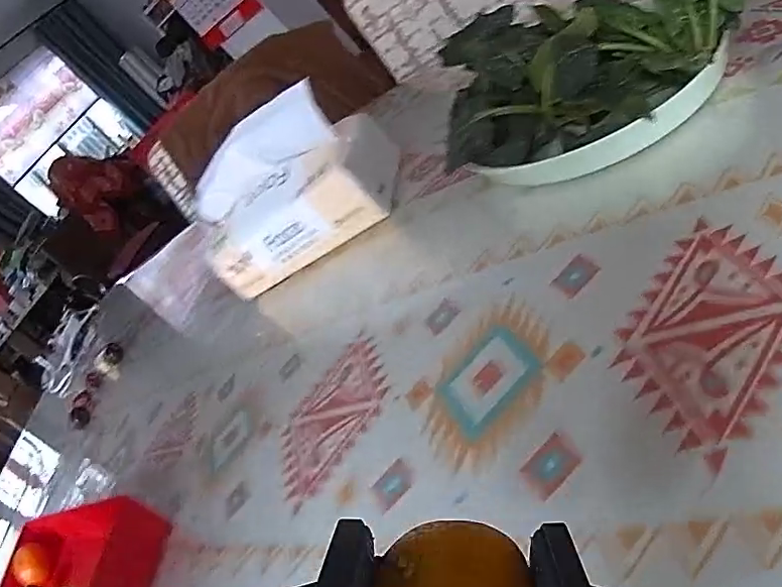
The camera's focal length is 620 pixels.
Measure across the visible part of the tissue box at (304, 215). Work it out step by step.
Physical size ≈ 16.3 cm
Endpoints: (225, 281), (394, 143)
Size in pixels = √((394 − 225)² + (281 − 143)²) = 218 px
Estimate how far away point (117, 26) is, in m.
5.51
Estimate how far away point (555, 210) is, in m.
0.29
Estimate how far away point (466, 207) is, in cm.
34.9
